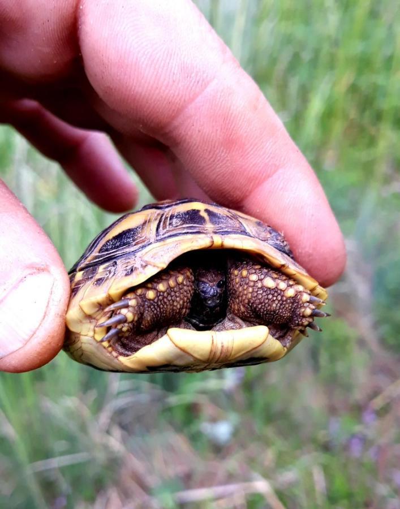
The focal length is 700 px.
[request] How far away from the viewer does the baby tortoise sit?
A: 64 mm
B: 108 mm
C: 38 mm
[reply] B
